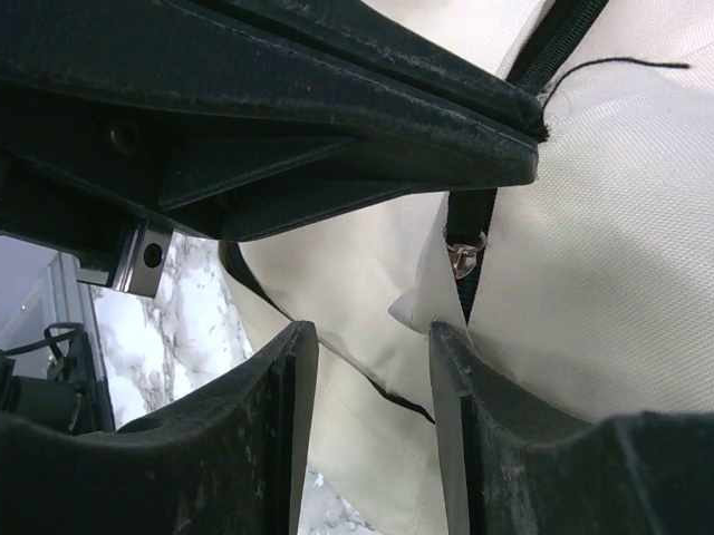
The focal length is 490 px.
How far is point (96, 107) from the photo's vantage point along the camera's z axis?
3.56 inches

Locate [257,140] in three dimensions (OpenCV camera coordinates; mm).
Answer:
(-20, -25, 98)

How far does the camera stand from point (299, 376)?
0.12 metres

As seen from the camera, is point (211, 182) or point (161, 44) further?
point (211, 182)

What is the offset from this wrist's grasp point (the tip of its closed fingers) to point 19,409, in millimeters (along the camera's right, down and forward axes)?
(-310, 109, 304)

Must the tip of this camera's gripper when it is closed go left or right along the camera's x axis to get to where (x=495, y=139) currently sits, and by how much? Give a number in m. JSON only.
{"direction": "right", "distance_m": 0.022}

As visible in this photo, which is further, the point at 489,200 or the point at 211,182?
the point at 489,200

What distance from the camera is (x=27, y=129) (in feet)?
0.27

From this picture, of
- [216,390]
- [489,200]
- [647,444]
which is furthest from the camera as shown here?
[489,200]

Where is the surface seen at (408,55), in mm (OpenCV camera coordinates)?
(9, -37, 84)

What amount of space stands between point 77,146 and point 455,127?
0.07 m

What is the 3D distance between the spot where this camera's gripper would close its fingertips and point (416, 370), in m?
0.05

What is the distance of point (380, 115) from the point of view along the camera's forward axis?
0.269 feet

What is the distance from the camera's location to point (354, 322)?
219mm

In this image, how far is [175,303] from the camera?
467 millimetres

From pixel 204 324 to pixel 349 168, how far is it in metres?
0.35

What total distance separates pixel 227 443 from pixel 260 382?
2.6 cm

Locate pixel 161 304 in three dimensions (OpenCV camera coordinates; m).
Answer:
(-0.191, 0.037, 0.485)

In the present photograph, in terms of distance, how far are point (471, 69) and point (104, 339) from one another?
0.54 m

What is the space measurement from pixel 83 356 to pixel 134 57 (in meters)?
0.55

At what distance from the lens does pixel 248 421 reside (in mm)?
80

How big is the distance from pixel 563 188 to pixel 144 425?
12.8cm

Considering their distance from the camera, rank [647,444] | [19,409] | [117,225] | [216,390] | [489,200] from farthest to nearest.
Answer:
[19,409] → [489,200] → [117,225] → [216,390] → [647,444]

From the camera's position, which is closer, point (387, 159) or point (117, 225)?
point (387, 159)

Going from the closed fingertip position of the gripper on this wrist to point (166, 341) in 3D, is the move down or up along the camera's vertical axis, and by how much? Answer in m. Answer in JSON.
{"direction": "down", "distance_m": 0.048}

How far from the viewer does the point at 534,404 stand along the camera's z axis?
82 millimetres

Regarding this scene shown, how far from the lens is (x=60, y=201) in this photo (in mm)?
106
